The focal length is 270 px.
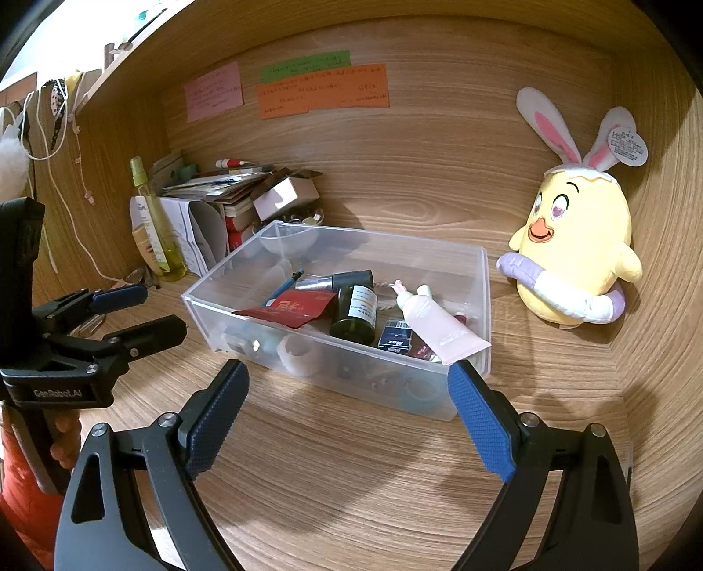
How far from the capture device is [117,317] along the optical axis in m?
0.33

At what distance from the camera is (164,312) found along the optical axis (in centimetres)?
33.1

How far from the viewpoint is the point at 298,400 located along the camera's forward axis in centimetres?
22.0

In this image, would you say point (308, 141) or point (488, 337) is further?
point (308, 141)

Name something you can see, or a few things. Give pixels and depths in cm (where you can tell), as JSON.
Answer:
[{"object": "clear plastic bin", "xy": [246, 281]}, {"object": "yellow chick plush", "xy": [576, 246], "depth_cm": 18.0}]

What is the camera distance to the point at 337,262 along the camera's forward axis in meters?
0.33

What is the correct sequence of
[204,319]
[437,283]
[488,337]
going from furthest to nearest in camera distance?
1. [437,283]
2. [204,319]
3. [488,337]

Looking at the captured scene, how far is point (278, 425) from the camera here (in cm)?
20.0

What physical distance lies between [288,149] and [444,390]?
39.6 cm

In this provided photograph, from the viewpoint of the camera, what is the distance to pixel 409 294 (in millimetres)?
283

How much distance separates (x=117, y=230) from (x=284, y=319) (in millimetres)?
457

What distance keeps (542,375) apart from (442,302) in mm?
143

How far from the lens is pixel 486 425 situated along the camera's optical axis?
0.244 feet

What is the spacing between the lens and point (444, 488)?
0.479 feet

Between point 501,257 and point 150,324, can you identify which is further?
point 501,257

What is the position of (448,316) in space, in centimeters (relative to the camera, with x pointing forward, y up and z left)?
(19.8, -1.9, -7.8)

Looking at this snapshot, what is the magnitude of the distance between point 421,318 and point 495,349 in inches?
3.82

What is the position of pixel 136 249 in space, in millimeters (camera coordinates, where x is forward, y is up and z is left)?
(425, 87, 427)
